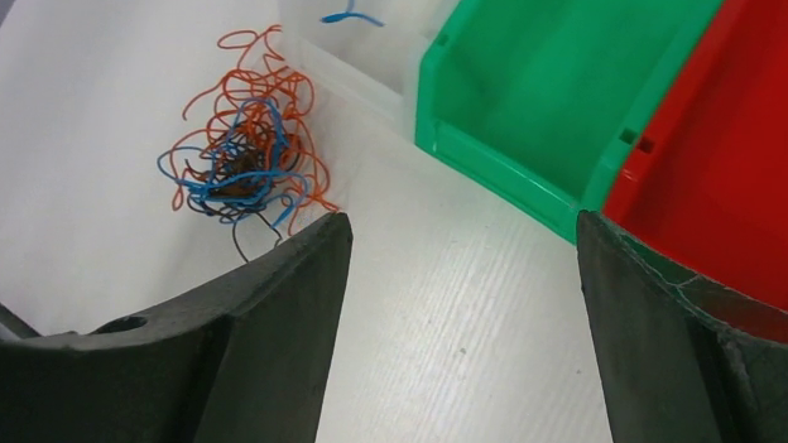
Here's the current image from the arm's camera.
How deep is the adjoining green plastic bin at (556,56) relative to the fingertips, in the gripper's pointing direction? [centimeters] Round it. Digits only.
20
From the wrist camera, does the adjoining green plastic bin at (556,56) show up left or right of the gripper?
right
